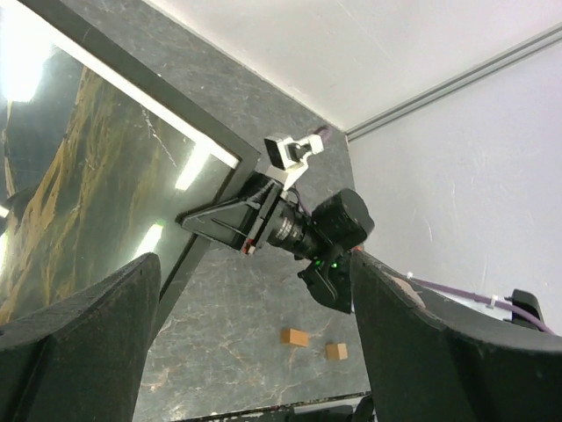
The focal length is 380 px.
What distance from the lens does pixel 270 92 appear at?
91.6 centimetres

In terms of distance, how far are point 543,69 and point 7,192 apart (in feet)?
3.454

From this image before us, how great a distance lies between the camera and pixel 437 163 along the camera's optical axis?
100.0cm

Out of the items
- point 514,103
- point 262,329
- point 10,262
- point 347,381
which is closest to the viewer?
point 10,262

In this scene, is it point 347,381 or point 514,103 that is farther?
point 514,103

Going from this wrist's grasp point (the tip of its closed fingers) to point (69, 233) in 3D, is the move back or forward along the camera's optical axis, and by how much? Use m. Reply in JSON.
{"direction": "forward", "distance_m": 0.226}

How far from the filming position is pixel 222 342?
0.594 metres

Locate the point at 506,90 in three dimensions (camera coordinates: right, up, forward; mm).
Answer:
(533, 287, 929)

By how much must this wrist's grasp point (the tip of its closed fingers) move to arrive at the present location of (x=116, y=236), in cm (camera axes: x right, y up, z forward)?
(-16.9, -0.9, 25.4)

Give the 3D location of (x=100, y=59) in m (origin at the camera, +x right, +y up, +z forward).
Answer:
(-0.179, 0.150, 0.364)

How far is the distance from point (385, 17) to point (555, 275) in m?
0.629

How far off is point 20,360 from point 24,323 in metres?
0.024

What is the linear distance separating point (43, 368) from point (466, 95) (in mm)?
1108

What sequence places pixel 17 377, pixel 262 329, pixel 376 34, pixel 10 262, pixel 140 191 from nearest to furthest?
pixel 17 377, pixel 10 262, pixel 140 191, pixel 262 329, pixel 376 34

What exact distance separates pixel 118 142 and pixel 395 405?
14.63 inches

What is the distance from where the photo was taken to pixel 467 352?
0.067 m

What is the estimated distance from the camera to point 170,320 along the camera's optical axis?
0.537 m

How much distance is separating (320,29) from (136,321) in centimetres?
84.3

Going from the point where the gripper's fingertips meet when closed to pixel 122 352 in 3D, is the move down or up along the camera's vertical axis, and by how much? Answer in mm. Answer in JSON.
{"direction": "down", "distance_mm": 20}

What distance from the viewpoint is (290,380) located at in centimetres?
68.0

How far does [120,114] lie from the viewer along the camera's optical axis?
384 mm

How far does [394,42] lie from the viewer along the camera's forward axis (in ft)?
2.896

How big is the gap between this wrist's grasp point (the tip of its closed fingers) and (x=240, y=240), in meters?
0.317

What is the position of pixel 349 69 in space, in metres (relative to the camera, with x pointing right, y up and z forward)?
(0.168, 0.349, 0.949)

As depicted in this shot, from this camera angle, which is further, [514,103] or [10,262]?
[514,103]

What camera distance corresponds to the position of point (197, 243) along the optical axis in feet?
1.503
